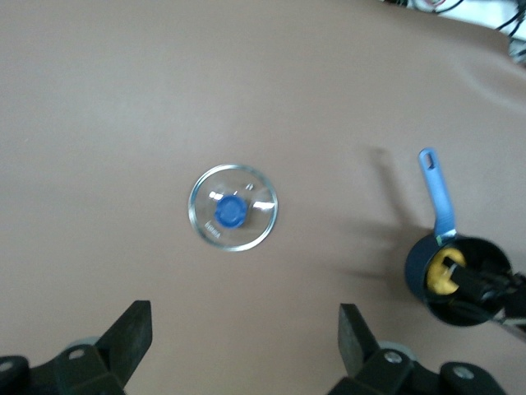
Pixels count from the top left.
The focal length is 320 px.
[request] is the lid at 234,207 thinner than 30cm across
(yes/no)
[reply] Yes
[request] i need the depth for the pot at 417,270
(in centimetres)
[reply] Looks like 59.3cm.
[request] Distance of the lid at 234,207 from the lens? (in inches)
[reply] Depth: 22.8in.
